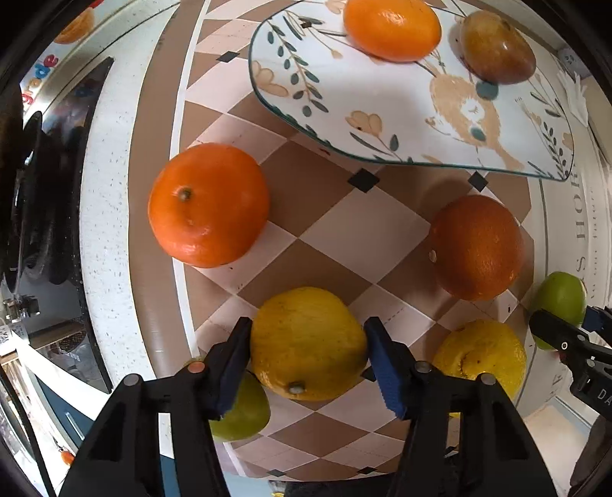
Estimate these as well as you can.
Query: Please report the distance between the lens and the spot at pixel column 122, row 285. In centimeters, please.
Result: Estimated at 14.5 centimeters.
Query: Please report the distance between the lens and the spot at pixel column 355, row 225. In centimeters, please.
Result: Estimated at 13.0 centimeters.
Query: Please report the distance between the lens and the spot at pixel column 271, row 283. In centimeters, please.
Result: Estimated at 13.6 centimeters.
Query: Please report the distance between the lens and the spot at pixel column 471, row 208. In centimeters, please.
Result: Estimated at 8.7 centimeters.
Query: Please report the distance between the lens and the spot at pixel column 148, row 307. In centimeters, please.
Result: Estimated at 14.3 centimeters.
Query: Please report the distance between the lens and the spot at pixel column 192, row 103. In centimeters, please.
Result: Estimated at 12.9 centimeters.
